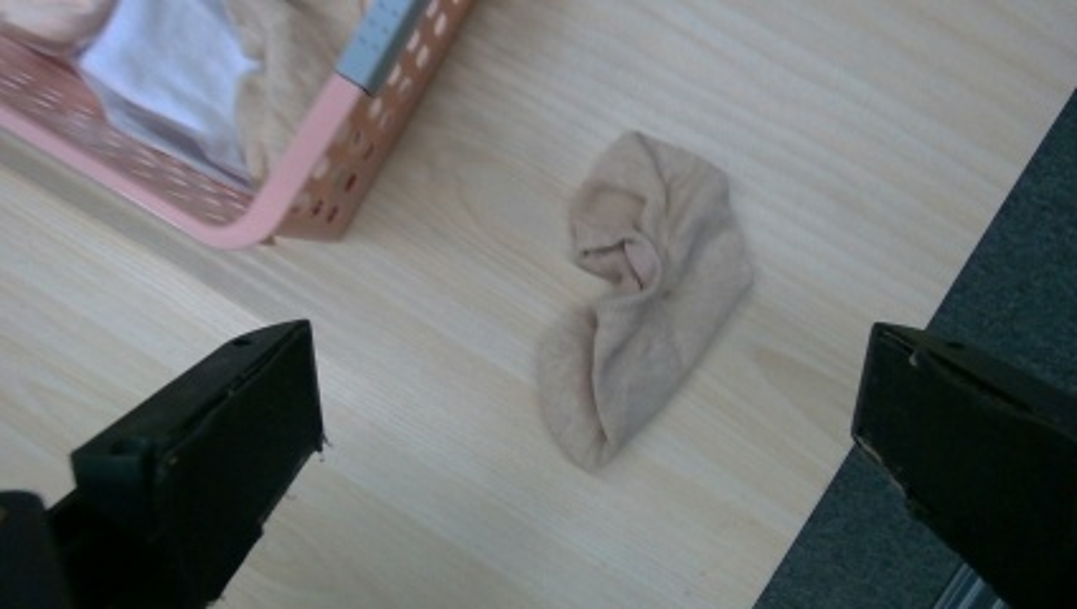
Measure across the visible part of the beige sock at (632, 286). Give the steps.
True size ≈ 13.8 cm
Endpoints: (543, 425), (711, 165)
Size in pixels = √((711 - 543)² + (425 - 165)²) = 310 px
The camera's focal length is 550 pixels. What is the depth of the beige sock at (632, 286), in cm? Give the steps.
Depth = focal length · true size / size in pixels = 550 · 13.8 / 310 = 24.5 cm
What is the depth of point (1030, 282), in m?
0.89
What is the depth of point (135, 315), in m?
0.26
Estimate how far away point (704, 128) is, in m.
0.24
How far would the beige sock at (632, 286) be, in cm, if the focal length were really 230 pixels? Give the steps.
Depth = focal length · true size / size in pixels = 230 · 13.8 / 310 = 10.2 cm
